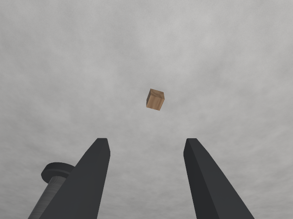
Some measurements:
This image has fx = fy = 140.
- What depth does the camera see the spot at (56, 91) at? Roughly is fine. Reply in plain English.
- About 214 millimetres from the camera.
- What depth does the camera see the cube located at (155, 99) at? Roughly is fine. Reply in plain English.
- About 194 millimetres from the camera.
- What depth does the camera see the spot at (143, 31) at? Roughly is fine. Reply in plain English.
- About 164 millimetres from the camera.
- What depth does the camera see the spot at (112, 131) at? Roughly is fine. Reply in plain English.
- About 261 millimetres from the camera.
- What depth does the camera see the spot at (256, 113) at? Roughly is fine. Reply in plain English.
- About 229 millimetres from the camera.
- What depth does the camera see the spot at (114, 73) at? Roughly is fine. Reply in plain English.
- About 195 millimetres from the camera.
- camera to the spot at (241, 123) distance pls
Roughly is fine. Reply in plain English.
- Its depth is about 242 millimetres.
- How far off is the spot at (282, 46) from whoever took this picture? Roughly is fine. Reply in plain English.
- Approximately 169 millimetres.
